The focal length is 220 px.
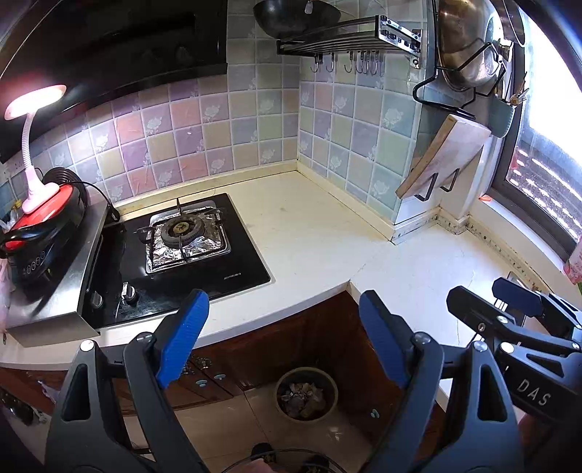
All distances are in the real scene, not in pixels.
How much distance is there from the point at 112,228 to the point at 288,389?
92.8 centimetres

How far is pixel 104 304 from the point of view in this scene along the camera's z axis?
378mm

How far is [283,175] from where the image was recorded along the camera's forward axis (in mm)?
893

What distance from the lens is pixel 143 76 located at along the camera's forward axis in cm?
43.9

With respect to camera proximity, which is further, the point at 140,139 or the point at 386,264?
the point at 140,139

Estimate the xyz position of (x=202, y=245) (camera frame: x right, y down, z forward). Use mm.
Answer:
(-206, 39, 533)

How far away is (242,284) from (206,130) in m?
0.56

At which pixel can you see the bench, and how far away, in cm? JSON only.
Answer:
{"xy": [320, 233], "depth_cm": 60.4}

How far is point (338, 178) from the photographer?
2.330 ft

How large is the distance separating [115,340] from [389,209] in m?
0.73

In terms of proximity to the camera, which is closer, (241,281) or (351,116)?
(241,281)

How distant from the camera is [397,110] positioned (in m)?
0.43

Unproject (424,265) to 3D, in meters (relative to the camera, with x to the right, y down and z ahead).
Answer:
(0.365, 0.092, 0.502)

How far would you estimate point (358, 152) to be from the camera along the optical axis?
596 mm

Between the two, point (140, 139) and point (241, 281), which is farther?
point (140, 139)

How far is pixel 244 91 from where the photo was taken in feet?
2.22

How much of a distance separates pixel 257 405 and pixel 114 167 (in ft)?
3.73

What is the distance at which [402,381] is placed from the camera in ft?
0.19
